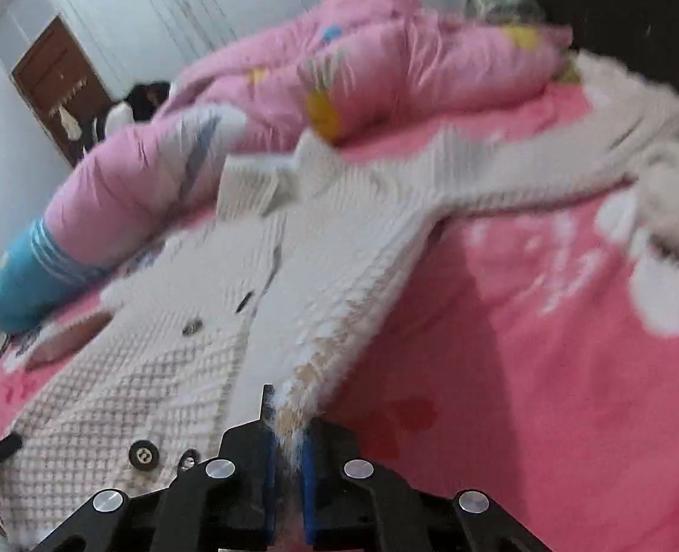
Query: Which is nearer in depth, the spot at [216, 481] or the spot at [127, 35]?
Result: the spot at [216, 481]
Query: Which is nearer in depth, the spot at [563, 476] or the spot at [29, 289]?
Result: the spot at [563, 476]
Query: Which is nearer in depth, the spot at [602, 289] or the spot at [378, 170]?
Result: the spot at [602, 289]
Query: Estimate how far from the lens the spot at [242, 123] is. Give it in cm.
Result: 71.2 centimetres
